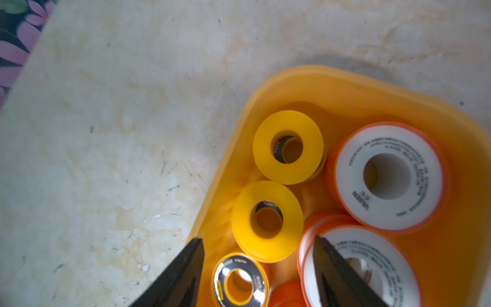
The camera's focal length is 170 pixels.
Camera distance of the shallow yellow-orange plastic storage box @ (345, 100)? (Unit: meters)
0.137 meters
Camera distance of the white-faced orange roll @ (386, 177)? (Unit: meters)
0.146 meters
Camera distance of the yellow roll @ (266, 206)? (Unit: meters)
0.142 meters
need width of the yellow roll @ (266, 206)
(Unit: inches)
2.2 inches
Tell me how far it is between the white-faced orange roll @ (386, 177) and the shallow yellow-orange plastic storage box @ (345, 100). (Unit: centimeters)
7.1 centimeters
